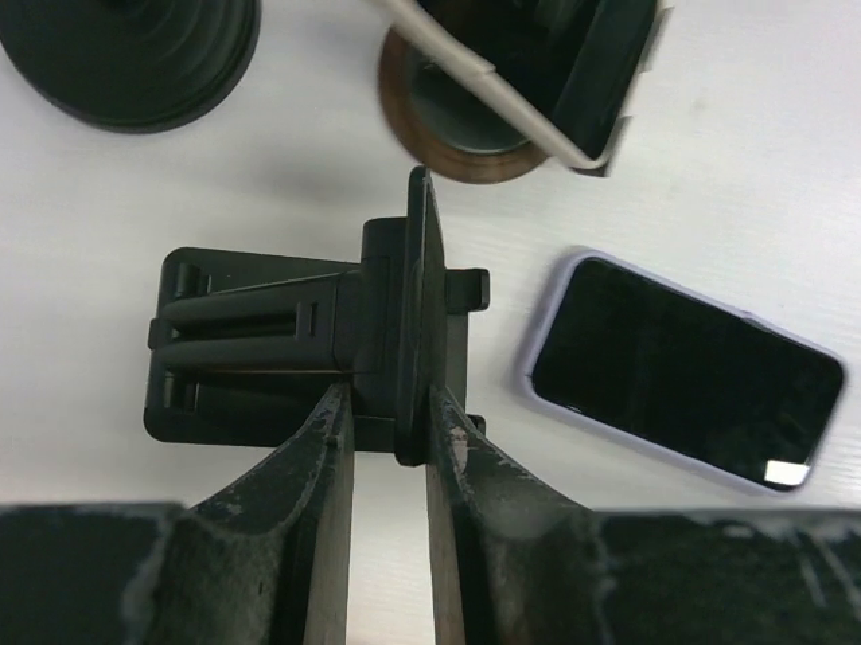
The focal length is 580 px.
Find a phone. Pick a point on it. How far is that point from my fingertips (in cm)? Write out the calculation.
Where the fingertips would meet: pixel (391, 397), depth ≈ 14.9 cm
Phone: pixel (661, 368), depth ≈ 26.8 cm
Forward = object depth − fingertip depth = 26.8 − 14.9 = 11.9 cm
Right of the fingertips ≈ 12.3 cm
Down from the fingertips ≈ 0.2 cm
Total distance = √(forward² + right² + down²) = √(11.9² + 12.3² + 0.2²) = 17.1 cm
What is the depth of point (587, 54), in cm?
19.7
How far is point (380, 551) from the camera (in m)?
0.278
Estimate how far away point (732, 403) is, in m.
0.271
